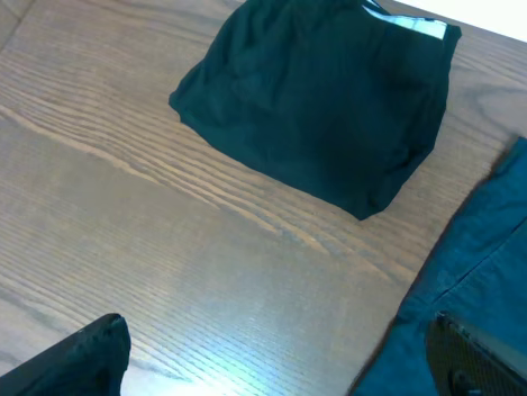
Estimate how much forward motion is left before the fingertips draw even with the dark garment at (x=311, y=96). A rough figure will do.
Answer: The dark garment at (x=311, y=96): 37 cm.
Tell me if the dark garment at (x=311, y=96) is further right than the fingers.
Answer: Yes
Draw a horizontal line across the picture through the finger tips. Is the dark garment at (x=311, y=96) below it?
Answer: No.
